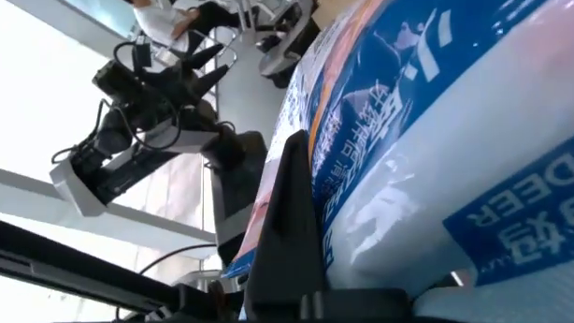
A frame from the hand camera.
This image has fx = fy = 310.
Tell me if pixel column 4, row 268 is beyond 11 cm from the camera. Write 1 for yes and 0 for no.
1
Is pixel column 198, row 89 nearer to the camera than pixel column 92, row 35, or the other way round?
pixel column 198, row 89
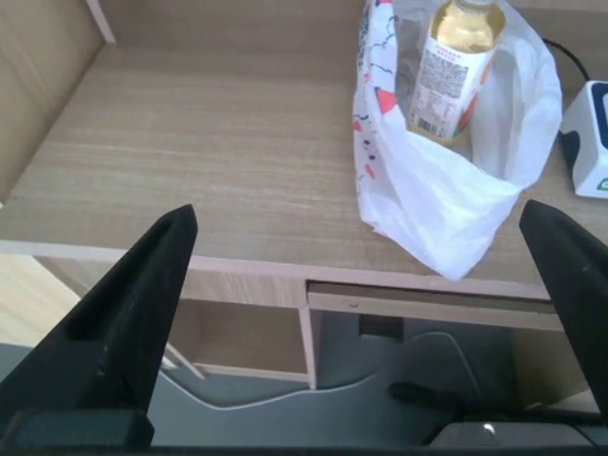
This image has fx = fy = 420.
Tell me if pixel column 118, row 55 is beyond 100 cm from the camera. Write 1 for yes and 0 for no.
0
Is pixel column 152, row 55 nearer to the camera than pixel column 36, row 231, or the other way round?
pixel column 36, row 231
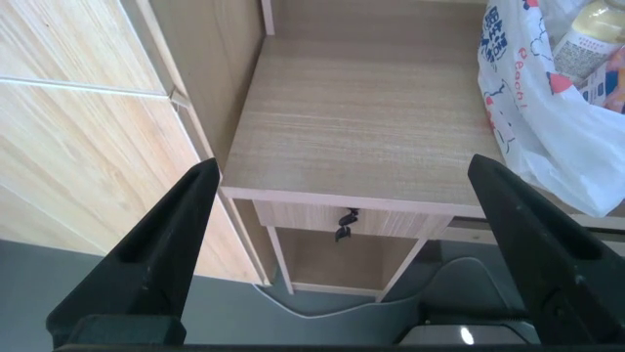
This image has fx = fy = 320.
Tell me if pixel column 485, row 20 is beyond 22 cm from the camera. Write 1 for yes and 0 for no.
1
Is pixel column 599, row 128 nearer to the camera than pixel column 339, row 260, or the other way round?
pixel column 599, row 128
